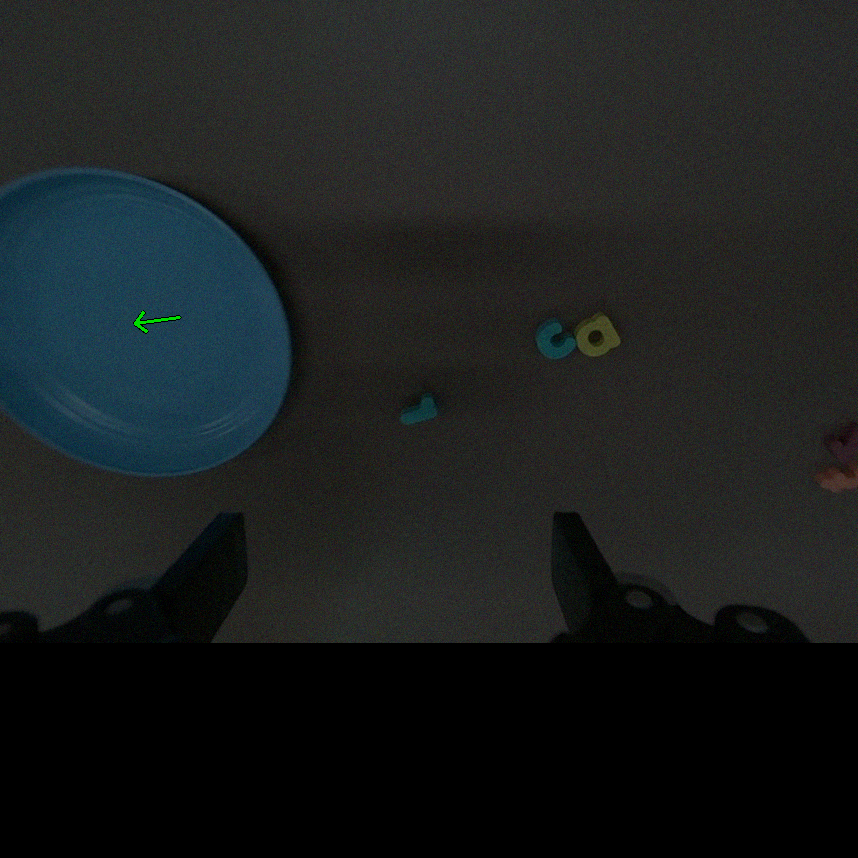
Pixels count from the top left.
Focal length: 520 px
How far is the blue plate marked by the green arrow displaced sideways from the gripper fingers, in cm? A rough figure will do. Left 18 cm.
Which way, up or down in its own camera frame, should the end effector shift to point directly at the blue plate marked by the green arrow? Up.
